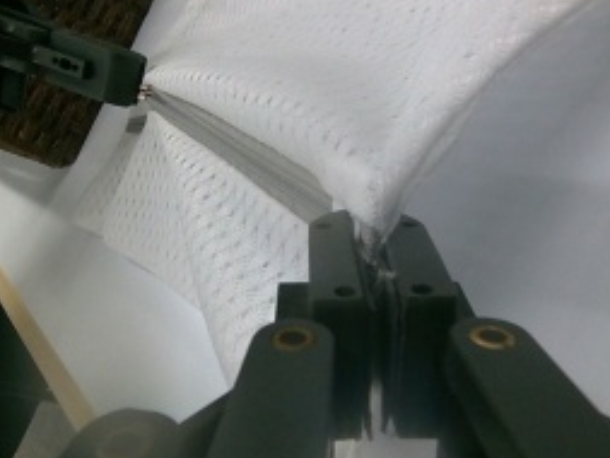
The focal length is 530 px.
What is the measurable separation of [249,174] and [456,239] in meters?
0.082

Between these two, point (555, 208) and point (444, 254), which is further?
point (444, 254)

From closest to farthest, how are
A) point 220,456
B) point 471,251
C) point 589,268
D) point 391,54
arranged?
point 220,456 → point 589,268 → point 471,251 → point 391,54

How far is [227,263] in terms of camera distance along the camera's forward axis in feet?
0.612

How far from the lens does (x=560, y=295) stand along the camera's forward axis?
125 millimetres

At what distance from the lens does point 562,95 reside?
0.142 m

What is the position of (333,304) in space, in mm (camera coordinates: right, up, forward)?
(4, -11, 77)

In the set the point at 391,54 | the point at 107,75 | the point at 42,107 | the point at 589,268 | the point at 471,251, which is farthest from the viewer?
the point at 42,107

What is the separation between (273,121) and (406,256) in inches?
4.28

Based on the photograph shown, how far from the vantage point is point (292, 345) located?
72mm

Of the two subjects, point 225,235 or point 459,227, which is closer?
point 459,227

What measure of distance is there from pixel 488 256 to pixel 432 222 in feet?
0.076

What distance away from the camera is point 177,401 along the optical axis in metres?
0.215

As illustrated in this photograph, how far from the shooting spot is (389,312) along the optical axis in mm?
81

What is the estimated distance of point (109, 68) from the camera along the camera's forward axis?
228mm

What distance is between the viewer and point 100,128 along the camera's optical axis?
1.276 feet

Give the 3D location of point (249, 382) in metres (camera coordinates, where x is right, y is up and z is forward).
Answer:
(-0.007, -0.018, 0.062)

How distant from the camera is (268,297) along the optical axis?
170mm

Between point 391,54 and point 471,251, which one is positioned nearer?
point 471,251

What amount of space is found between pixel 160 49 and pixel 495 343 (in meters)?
0.343

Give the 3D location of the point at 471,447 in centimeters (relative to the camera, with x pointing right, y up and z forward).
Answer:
(2.1, -2.8, 6.6)

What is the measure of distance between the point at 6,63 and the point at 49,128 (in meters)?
0.164

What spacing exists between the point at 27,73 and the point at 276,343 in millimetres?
221
